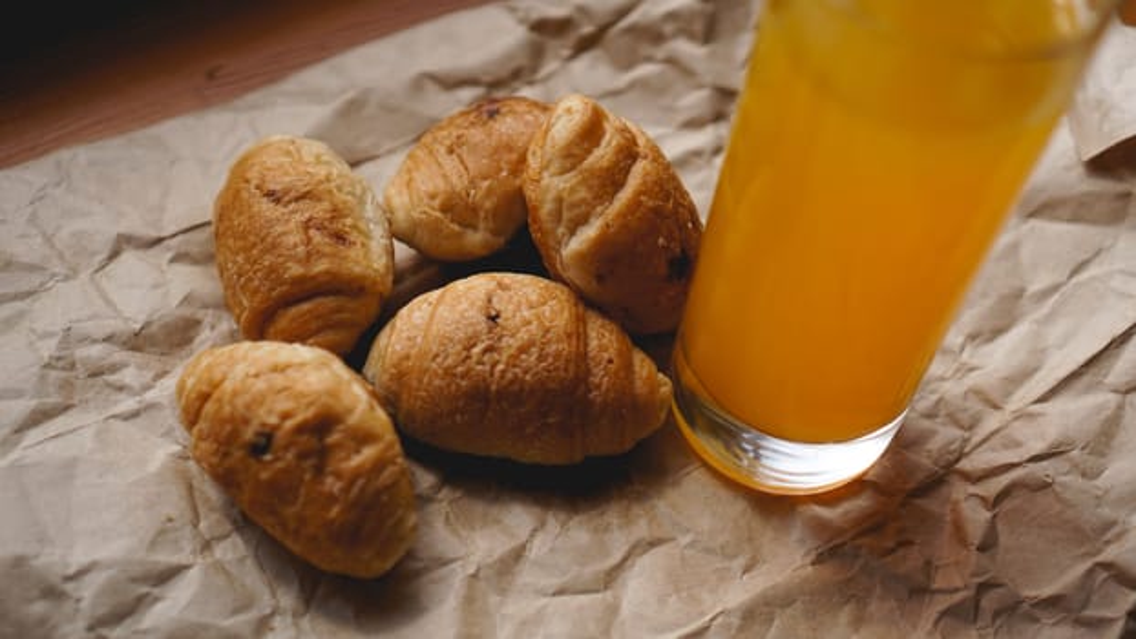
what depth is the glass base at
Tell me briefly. Maybe 40.6 cm.
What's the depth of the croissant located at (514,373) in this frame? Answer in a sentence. That's 39.2 cm.
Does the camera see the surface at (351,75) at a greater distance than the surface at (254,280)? Yes.
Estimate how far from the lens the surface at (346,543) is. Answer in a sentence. The depth is 37.1 cm.
